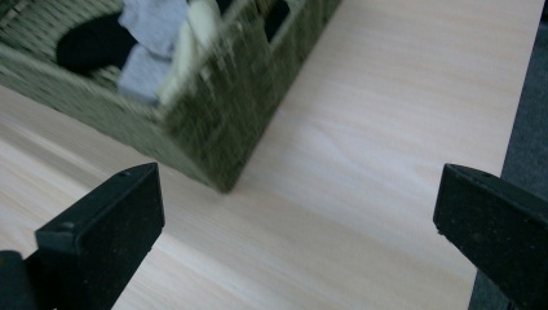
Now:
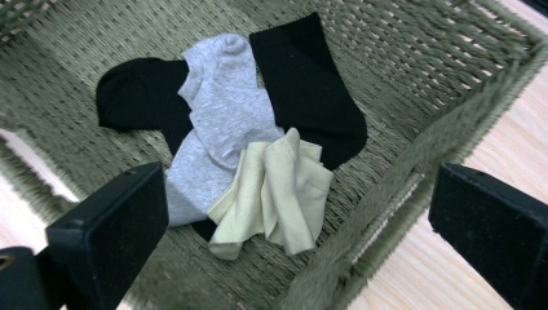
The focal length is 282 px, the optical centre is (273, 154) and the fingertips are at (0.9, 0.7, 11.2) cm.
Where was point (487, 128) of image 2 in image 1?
out of view
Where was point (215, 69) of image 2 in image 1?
[148, 1]
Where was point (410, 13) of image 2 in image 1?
out of view
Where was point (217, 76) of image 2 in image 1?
[151, 5]
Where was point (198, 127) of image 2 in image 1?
[139, 36]
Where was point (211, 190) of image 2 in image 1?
[157, 80]
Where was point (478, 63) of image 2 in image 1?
out of view
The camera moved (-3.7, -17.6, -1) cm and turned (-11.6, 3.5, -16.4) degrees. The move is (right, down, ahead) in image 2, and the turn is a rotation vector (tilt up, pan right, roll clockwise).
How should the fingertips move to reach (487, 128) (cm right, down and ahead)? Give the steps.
Match in image 1: out of view, so can't triangulate
Depth ≈ 15.0 cm
Right of the camera = (x − centre x) × depth / focal length = (487 − 273) × 15.0 / 282 = 11.4 cm
Down from the camera = (y − centre y) × depth / focal length = (128 − 154) × 15.0 / 282 = -1.4 cm
From the fingertips = (right, down, depth) − fingertips = (11.4, -1.4, 15.0) − (0.9, 0.7, 11.2) = (10.5, -2.1, 3.8) cm
Between the fingers? no
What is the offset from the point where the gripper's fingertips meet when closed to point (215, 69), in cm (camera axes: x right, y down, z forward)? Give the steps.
Match in image 1: (148, 1)
Lens distortion: small
Corrected for the turn = (148, 1) rotated by (11.6, -3.5, 16.4) degrees = (172, -129)
Shift in y = -129 − 69 = -198 px
Pixels from centre = -129 − 154 = -283 px
Depth = (focal length × move down − pixels from centre × move ahead) / shift = (282 × (-17.6) − (-283) × (-1)) / (-198) = (-4963.2 − 283) / (-198) = -5246.2 / (-198) = 26.5 cm
Right of the camera = (x − centre x) × depth / focal length = (215 − 273) × 26.5 / 282 = -5.5 cm
Down from the camera = (y − centre y) × depth / focal length = (69 − 154) × 26.5 / 282 = -8.0 cm
From the fingertips = (right, down, depth) − fingertips = (-5.5, -8.0, 26.5) − (0.9, 0.7, 11.2) = (-6.4, -8.7, 15.3) cm
Between the fingers? no
